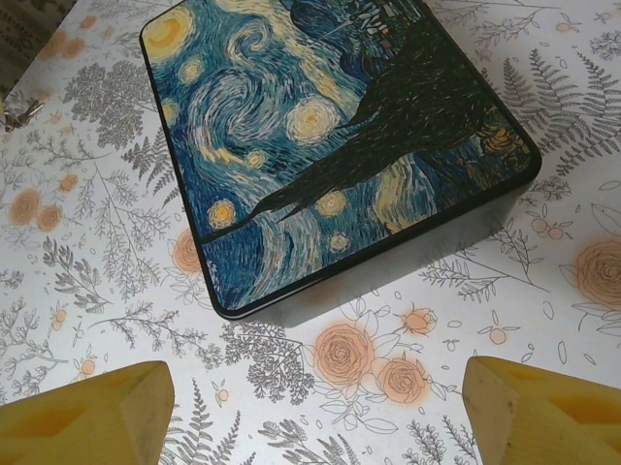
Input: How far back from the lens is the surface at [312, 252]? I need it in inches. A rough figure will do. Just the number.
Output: 8
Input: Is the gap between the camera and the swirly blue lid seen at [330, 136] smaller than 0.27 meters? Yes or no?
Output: yes
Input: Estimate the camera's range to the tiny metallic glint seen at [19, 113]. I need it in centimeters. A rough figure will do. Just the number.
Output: 44
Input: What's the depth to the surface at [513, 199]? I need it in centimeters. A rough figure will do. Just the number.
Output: 19
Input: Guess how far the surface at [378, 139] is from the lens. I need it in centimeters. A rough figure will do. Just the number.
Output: 20
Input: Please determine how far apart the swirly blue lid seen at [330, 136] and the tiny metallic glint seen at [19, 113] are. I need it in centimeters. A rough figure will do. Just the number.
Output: 43
